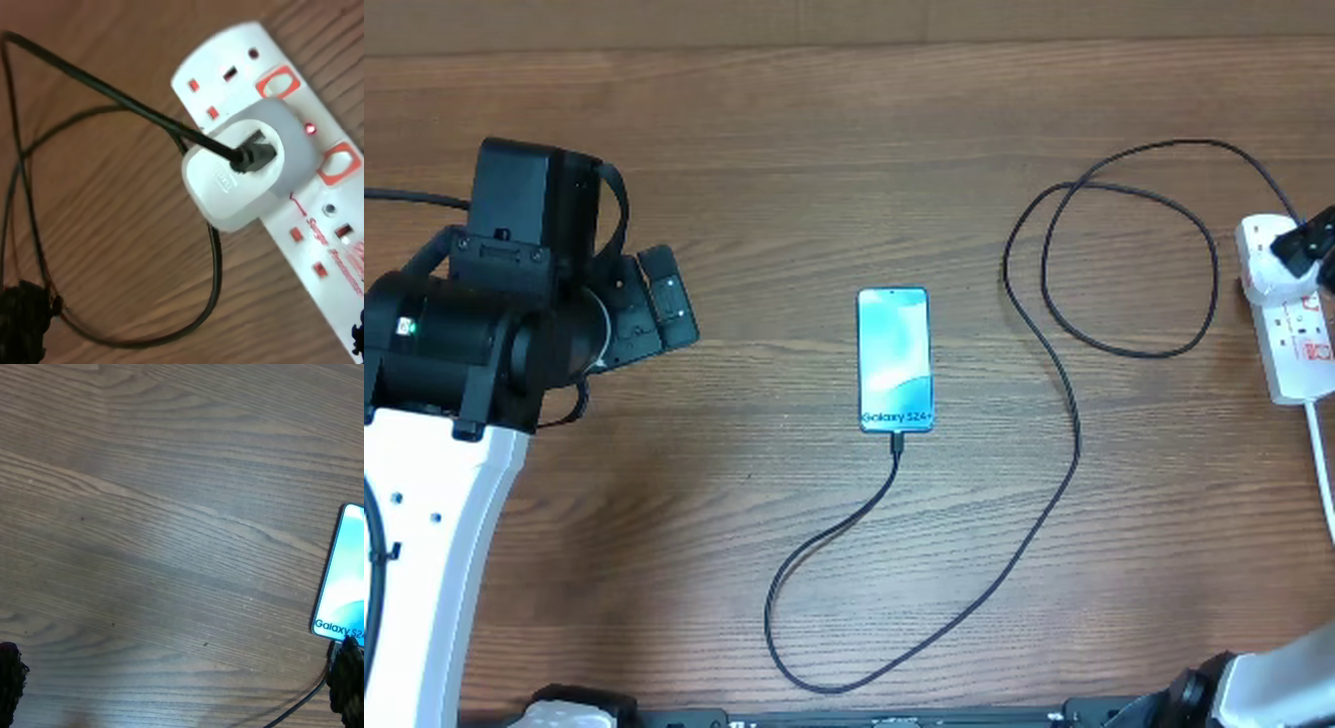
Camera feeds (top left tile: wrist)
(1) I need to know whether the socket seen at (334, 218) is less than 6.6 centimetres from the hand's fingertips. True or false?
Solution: false
